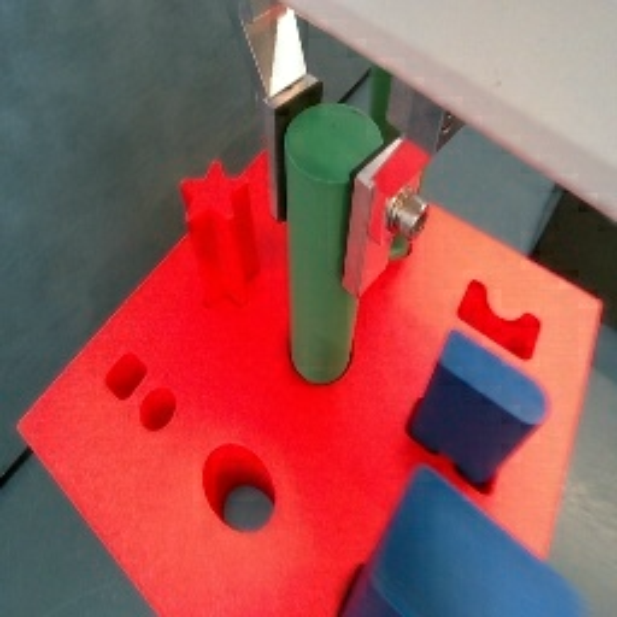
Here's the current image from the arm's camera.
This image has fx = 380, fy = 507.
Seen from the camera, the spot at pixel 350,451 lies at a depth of 181 millimeters.
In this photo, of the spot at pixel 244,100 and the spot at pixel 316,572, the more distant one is the spot at pixel 244,100.
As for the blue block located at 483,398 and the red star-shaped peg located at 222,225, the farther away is the red star-shaped peg.
